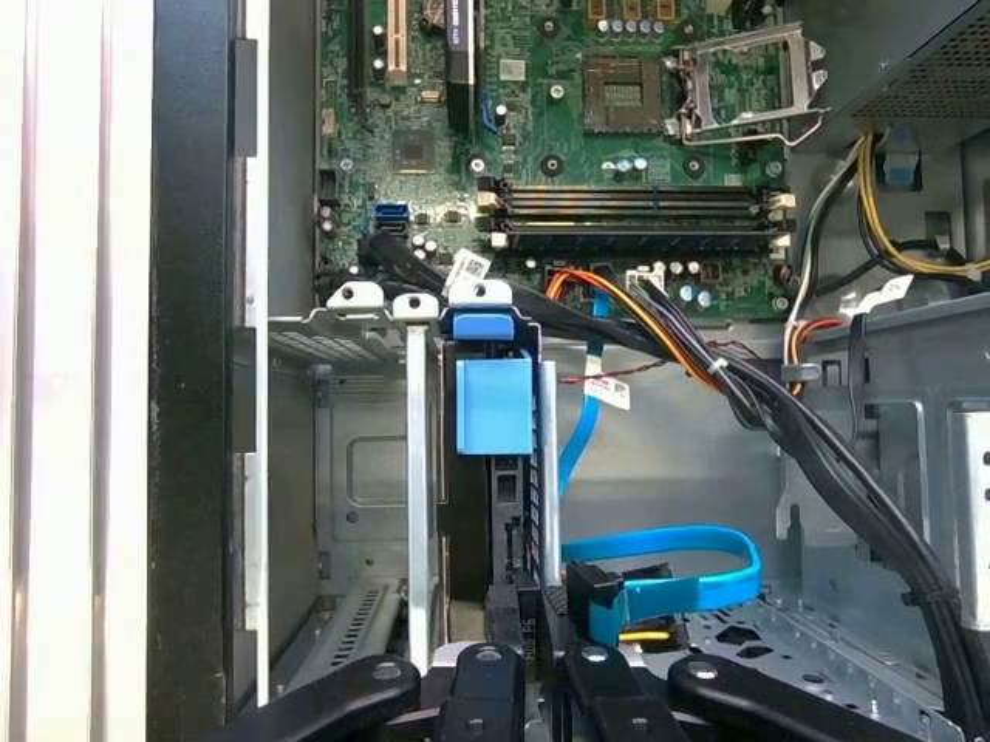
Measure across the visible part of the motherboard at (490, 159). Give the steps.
Physical span ≈ 24.2 cm
Opposite edges: (320, 159), (785, 159)
Span in the image = 785 - 320 = 465 px
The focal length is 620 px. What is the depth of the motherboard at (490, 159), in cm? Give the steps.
Distance from the camera = focal length * physical span / span in the image = 620 * 24.2 / 465 = 32.3 cm
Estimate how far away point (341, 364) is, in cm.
31.4
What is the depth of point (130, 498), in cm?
14.5
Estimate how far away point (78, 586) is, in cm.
13.9
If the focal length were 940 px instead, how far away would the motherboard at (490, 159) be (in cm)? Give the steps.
Distance from the camera = focal length * physical span / span in the image = 940 * 24.2 / 465 = 48.9 cm
